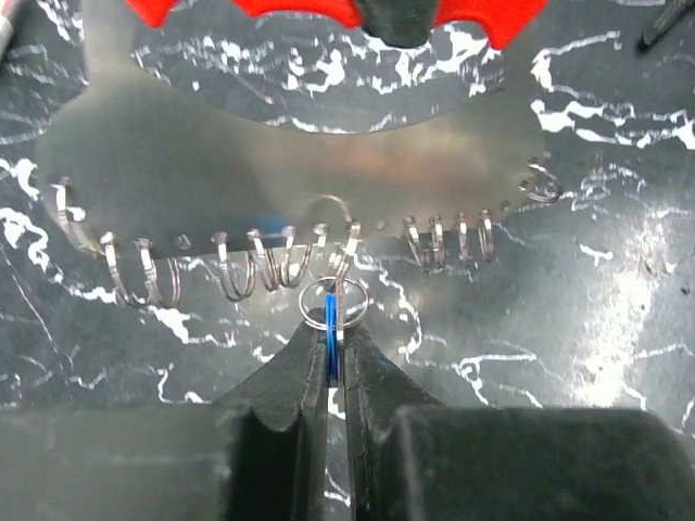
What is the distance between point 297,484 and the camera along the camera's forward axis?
5.4 cm

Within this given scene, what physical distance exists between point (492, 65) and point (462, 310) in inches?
5.98

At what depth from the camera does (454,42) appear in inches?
11.68

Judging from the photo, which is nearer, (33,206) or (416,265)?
(416,265)

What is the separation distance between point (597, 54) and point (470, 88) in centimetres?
7.4

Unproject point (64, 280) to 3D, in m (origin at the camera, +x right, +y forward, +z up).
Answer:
(-0.193, 0.317, -0.014)

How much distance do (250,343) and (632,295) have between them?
0.206 meters

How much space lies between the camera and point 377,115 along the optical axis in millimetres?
295

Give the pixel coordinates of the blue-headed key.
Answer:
(330, 315)

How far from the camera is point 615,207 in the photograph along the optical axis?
0.248 m

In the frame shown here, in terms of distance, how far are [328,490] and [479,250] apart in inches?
5.93

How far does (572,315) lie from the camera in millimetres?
239

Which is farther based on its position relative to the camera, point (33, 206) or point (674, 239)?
point (33, 206)

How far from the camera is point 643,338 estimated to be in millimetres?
229

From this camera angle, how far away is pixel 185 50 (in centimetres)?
34.7

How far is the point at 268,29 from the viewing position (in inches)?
13.14

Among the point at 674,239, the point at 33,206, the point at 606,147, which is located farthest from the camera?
the point at 33,206

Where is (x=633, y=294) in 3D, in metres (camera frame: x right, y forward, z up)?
(0.144, 0.235, -0.017)
